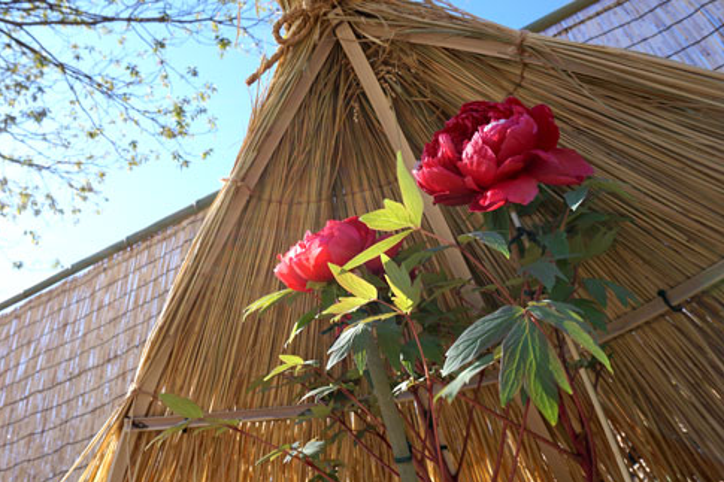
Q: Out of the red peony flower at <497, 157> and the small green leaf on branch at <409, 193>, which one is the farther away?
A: the red peony flower
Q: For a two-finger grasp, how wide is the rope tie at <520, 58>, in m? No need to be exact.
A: 0.01 m
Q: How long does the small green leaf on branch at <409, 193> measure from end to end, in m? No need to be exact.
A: 0.06 m
